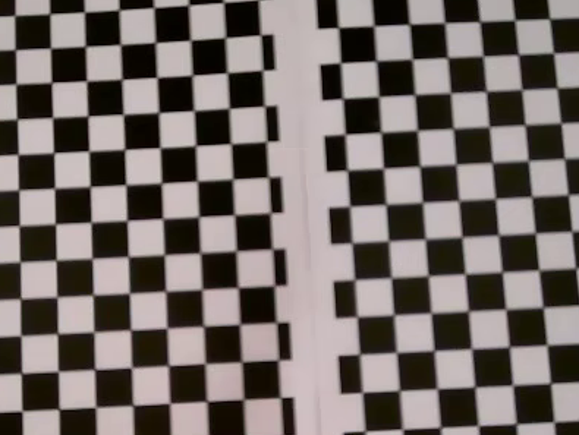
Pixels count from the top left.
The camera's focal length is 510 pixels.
- If you measured straight from the surface at <194, 333> to the surface at <264, 51> with a ruler, what would you get?
- 5.8 centimetres
- What is the Euclidean distance between the surface at <396, 425> and the surface at <120, 262>?
- 6.2 centimetres
- Tell me how far into the scene the surface at <192, 249> sits, measured from the camera.
- 9.9 centimetres
